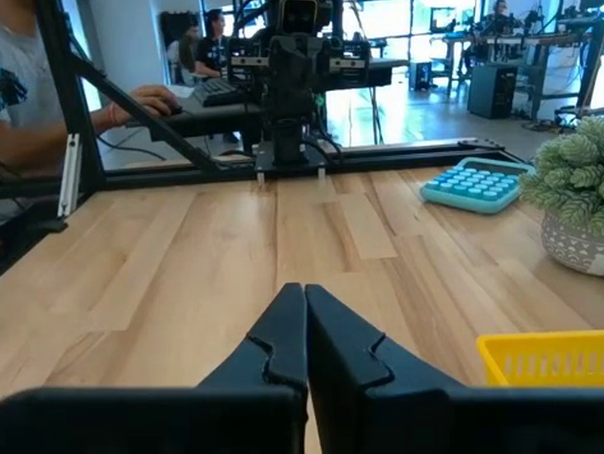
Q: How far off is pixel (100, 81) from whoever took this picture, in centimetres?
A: 65.0 centimetres
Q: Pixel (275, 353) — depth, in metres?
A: 0.068 metres
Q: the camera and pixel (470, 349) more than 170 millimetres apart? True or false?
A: True
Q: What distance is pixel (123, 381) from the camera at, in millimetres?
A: 308 millimetres
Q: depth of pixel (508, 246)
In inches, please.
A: 18.8 inches
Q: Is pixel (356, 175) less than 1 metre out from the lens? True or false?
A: True
